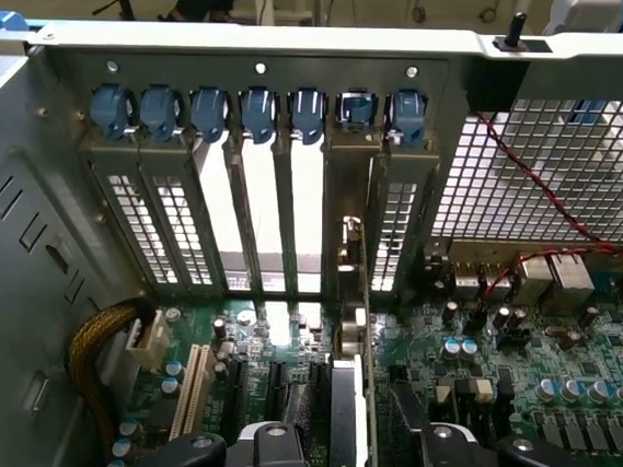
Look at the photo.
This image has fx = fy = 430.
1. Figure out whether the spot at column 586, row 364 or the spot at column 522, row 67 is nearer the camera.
spot at column 522, row 67
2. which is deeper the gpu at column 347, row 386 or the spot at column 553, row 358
spot at column 553, row 358
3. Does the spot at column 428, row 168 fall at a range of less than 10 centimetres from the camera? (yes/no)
No
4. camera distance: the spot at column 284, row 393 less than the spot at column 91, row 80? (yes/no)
No
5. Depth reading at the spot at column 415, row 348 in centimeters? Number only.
23.6
